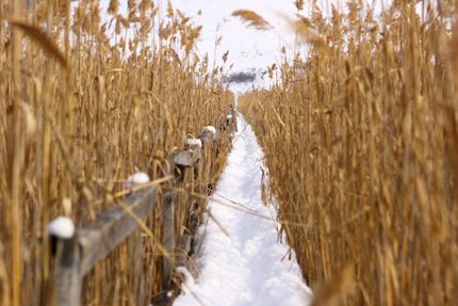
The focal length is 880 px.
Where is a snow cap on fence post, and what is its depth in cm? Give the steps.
Pixel: (60, 232)
Opposite edges: (50, 253), (67, 218)
Apparent span = √((67 − 50)² + (253 − 218)²) = 39 px
Real span ≈ 15.7 cm
Depth = focal length × real span ÷ apparent span = 880 × 15.7 ÷ 39 = 354.3 cm
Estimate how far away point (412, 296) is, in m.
3.98
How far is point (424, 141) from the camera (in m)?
4.05
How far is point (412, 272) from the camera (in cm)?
403.6
